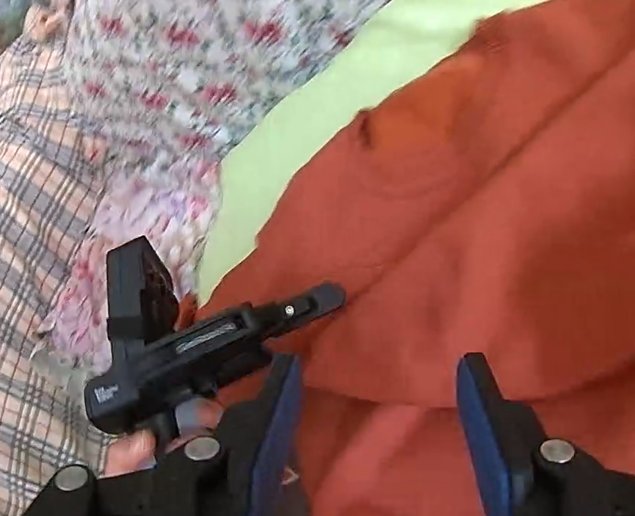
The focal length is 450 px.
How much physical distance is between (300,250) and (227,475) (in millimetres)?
334

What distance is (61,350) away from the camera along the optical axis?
0.623m

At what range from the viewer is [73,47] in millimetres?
564

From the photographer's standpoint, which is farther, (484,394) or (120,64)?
(120,64)

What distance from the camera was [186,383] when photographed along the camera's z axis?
260 millimetres

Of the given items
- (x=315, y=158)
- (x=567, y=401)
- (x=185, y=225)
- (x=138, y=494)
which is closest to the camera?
(x=138, y=494)

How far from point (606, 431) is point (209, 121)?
604 millimetres

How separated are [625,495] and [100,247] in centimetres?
72.1

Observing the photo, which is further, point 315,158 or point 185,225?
point 185,225

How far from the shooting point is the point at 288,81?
507 millimetres

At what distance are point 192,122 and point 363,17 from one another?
0.308 meters

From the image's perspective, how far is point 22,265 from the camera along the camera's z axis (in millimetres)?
613

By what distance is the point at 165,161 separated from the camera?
706 millimetres

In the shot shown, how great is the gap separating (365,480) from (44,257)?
64.7cm

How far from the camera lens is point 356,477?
232 mm

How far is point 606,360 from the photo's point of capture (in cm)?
14.2

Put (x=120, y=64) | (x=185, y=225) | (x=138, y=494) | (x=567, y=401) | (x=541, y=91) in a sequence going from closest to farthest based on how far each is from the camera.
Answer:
(x=138, y=494) < (x=567, y=401) < (x=541, y=91) < (x=120, y=64) < (x=185, y=225)

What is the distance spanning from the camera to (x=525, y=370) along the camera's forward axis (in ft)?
0.576

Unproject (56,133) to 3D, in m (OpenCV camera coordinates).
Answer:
(-0.446, -0.204, 0.647)

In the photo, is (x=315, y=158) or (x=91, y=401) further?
(x=315, y=158)

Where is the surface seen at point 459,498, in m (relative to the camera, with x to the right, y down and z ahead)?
(0.063, 0.114, 0.183)

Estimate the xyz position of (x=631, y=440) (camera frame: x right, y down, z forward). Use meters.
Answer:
(0.109, 0.067, 0.122)

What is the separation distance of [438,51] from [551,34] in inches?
4.66
